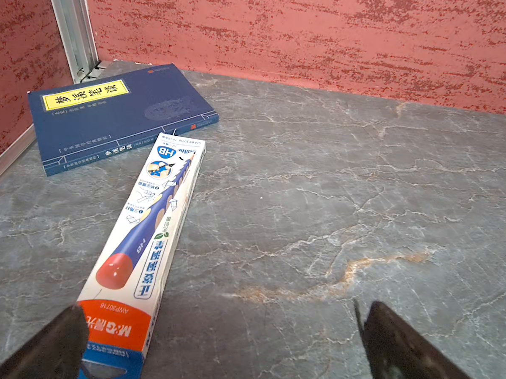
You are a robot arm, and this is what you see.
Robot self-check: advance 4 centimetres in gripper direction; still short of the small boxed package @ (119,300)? Yes
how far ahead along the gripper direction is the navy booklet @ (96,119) Approximately 0.231 metres
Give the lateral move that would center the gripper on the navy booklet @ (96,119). 0.139 metres to the left
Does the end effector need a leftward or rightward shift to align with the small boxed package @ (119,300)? Left
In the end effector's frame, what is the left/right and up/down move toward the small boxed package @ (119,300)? 0.065 metres to the left, 0.065 metres down
